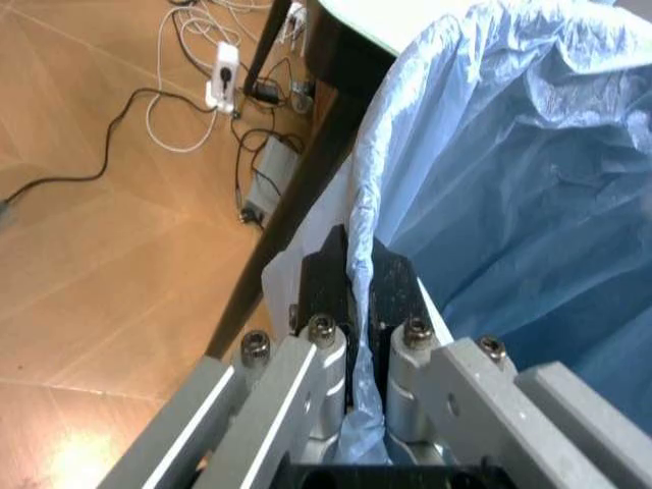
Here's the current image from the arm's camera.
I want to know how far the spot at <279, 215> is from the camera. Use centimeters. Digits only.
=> 44.0
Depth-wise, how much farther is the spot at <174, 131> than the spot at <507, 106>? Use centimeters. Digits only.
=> 89.0
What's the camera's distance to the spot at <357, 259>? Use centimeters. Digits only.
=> 10.4
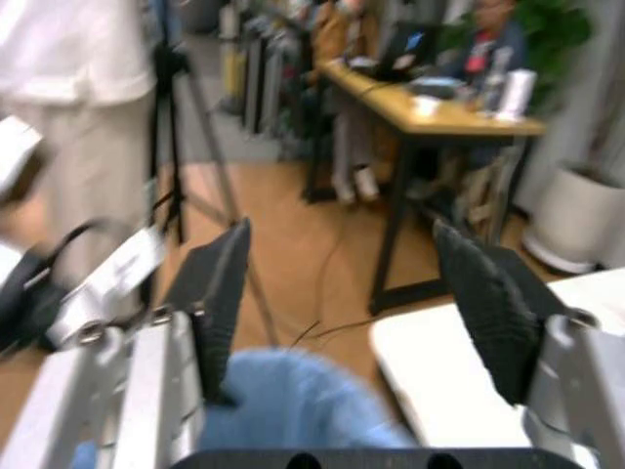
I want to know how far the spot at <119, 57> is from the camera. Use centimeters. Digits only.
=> 64.4
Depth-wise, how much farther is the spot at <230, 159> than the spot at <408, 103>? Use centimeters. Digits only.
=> 121.0
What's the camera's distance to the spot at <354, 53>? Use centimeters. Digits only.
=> 194.3
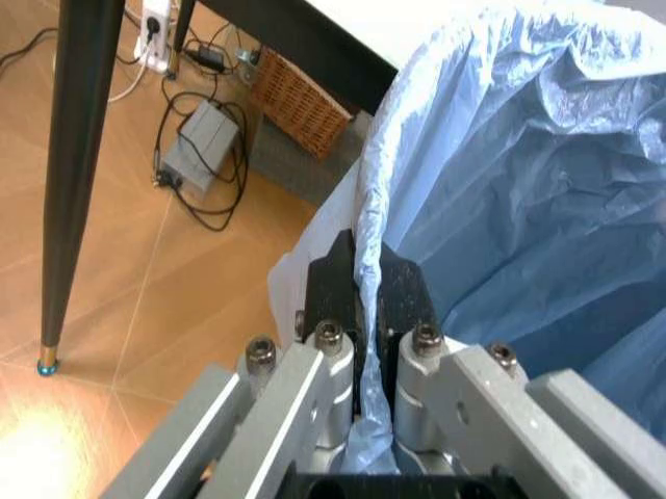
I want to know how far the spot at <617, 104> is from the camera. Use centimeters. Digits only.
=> 15.5
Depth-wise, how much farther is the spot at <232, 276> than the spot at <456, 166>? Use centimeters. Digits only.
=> 77.6
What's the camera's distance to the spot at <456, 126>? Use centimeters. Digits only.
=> 15.5
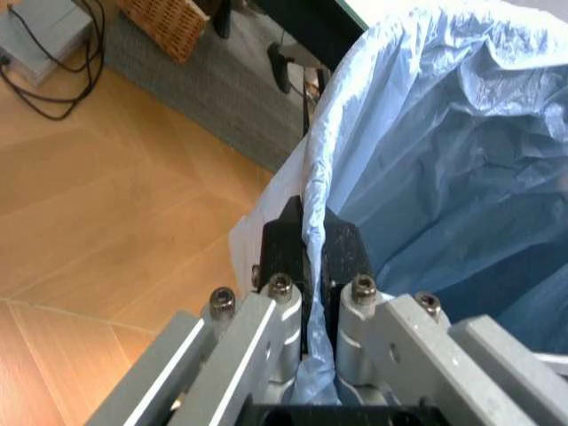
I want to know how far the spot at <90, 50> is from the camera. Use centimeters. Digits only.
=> 92.4
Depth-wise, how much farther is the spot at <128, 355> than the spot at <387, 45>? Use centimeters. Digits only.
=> 57.7
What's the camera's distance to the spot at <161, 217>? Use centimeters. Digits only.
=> 87.8
